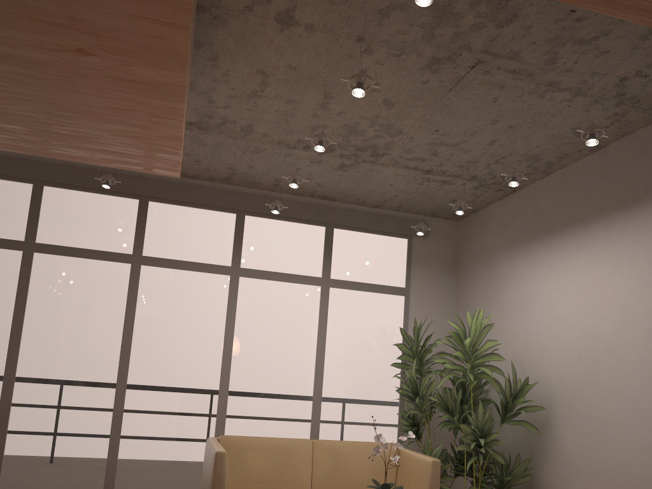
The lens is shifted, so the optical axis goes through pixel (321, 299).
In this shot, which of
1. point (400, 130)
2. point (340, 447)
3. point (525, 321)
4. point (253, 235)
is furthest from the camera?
point (253, 235)

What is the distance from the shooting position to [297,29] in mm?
3340

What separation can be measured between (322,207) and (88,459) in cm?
358

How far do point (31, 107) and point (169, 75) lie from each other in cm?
91

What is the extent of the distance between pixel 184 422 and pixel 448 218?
384cm

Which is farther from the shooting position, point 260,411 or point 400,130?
point 260,411

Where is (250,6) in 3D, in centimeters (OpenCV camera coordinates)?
(-40, -165, 316)

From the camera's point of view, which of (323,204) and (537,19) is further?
(323,204)

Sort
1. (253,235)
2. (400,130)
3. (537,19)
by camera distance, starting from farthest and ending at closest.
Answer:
(253,235) → (400,130) → (537,19)

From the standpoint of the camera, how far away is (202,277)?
19.6 feet

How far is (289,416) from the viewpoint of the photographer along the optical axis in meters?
6.05

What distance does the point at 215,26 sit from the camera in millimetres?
3368

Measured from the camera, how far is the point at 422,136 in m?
4.64

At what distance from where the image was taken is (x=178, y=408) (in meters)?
5.76

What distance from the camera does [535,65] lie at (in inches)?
139

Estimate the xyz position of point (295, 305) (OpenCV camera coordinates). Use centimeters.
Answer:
(-30, 7, 621)

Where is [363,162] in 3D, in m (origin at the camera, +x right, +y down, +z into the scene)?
(0.39, -1.28, 5.28)

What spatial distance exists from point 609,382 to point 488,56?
8.38 ft

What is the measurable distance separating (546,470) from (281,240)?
350cm

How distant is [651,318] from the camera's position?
3966 mm

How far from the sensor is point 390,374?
21.0ft

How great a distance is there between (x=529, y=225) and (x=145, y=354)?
4037mm

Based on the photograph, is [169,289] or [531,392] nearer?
[531,392]
